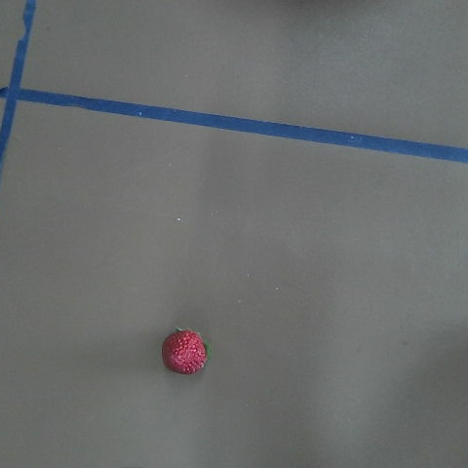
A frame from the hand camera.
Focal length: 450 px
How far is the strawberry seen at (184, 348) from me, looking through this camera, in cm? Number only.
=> 31.4
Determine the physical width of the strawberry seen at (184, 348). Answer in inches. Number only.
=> 1.3
